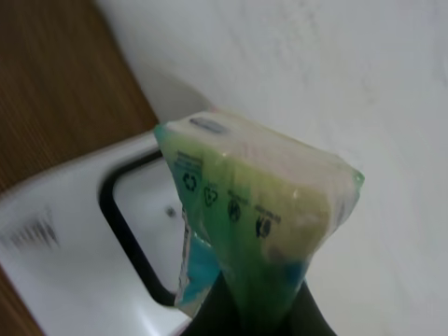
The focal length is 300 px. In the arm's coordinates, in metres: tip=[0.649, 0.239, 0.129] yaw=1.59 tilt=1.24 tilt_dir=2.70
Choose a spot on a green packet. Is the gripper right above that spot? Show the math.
Green packet: pixel (270, 190)
Spot straight below the gripper: (134, 299)
Gap right in the picture ~ -0.028 m (as if seen from straight overhead; perspective puts the point's pixel right of the landing spot)
Gap up in the picture ~ 0.011 m
Picture right, in the arm's axes = (cos(yaw), sin(yaw)) = (cos(1.59), sin(1.59)) = (-0.019, 1.000)
Picture up, in the arm's axes = (-sin(yaw), cos(yaw)) = (-1.000, -0.019)
Move = gap right * picture right + gap up * picture up = -0.028 * (-0.019, 1.000) + 0.011 * (-1.000, -0.019) = (-0.010, -0.028) m
Goal = tip + move = (0.649, 0.239) + (-0.010, -0.028) = (0.639, 0.211) m
Length of the move = sqrt((-0.010)**2 + (-0.028)**2) = 0.030 m
Lined up (within 0.02 m)? 0.030 >= 0.02, so no
